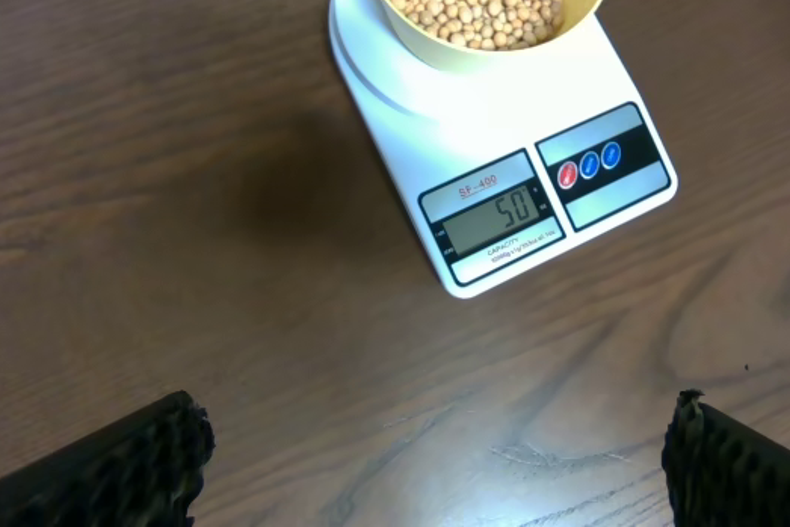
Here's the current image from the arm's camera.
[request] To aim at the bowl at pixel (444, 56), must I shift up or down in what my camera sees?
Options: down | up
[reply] up
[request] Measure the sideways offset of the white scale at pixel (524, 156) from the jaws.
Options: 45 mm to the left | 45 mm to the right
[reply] 45 mm to the right
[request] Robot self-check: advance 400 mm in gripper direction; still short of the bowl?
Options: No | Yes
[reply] No
